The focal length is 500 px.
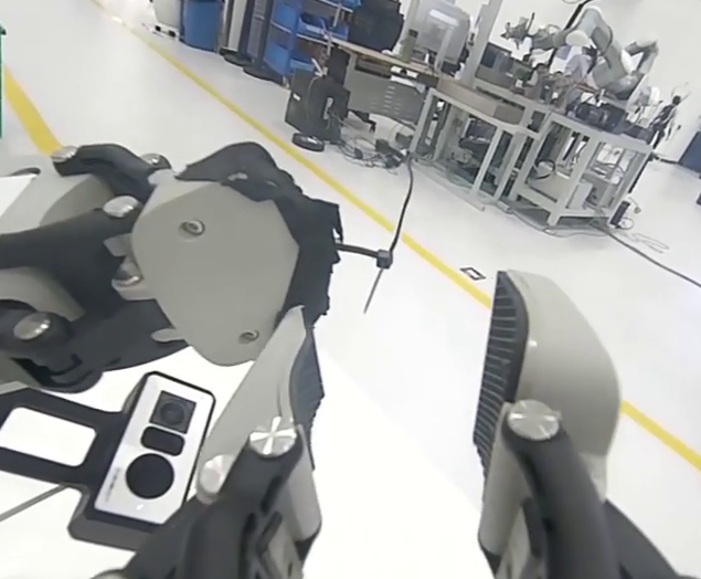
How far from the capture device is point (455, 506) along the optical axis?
1.547ft

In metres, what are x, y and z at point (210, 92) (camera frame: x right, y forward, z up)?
(-1.061, 4.044, 1.527)

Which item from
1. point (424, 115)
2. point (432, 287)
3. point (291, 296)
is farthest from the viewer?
point (424, 115)

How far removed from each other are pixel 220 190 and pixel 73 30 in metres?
4.919

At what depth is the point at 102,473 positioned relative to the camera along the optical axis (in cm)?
20.2

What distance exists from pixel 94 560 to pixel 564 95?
4.086 m

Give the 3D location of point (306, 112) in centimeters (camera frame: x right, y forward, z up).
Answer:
(-30.2, 382.5, 132.6)

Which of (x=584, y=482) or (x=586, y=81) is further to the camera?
(x=586, y=81)

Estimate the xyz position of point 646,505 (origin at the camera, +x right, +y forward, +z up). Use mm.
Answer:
(961, 1460, -700)

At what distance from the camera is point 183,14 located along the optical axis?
494.3 cm

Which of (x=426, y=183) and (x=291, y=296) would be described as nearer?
(x=291, y=296)

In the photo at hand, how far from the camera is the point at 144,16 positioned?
523.9 cm

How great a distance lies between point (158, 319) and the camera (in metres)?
0.139

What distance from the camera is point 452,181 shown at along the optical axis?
4.055m

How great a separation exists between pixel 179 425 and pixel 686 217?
21.094ft

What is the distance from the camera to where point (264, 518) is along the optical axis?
7.5 centimetres

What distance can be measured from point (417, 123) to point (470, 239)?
5.212ft

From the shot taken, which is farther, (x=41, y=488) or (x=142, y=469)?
(x=41, y=488)

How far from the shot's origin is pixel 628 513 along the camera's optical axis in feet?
4.639

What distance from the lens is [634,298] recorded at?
3.032 m

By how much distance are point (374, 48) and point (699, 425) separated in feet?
12.585

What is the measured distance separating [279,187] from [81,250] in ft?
0.168

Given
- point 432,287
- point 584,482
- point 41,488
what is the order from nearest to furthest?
point 584,482, point 41,488, point 432,287
